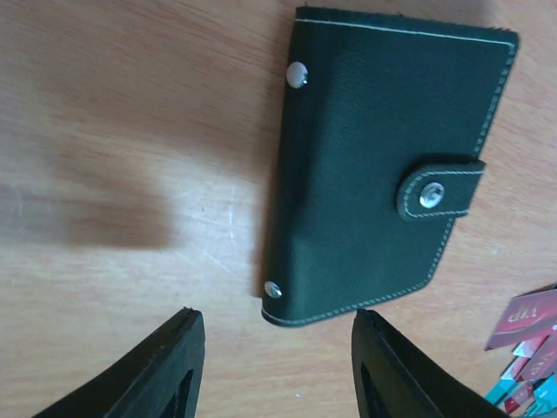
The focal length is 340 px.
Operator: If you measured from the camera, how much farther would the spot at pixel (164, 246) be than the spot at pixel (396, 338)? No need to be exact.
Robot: ~4 centimetres
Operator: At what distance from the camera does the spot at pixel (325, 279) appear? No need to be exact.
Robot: ~12 centimetres
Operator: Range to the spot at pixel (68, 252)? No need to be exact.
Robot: ~10 centimetres
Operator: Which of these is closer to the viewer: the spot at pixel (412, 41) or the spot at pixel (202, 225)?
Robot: the spot at pixel (412, 41)
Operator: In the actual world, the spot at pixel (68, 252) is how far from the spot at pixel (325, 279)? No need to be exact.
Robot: ~8 centimetres
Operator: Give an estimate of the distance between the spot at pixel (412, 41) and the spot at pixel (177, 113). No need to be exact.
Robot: ~7 centimetres
